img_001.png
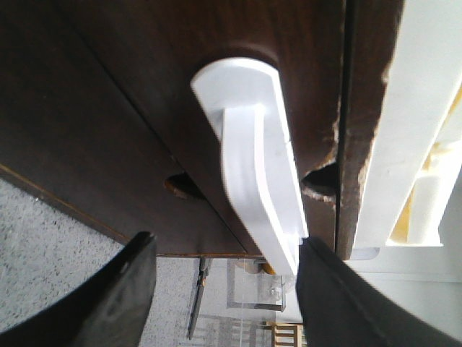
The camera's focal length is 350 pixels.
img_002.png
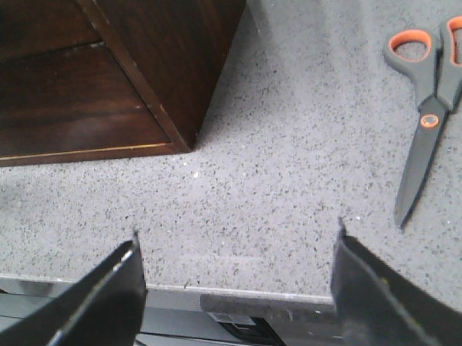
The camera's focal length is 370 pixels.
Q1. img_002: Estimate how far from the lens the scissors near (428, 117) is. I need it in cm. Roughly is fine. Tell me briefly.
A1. The depth is 25 cm.

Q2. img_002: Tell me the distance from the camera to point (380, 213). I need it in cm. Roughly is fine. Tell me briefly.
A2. It's roughly 23 cm from the lens.

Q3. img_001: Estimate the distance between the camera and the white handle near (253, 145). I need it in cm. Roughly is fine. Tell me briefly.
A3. Roughly 12 cm from the viewpoint.

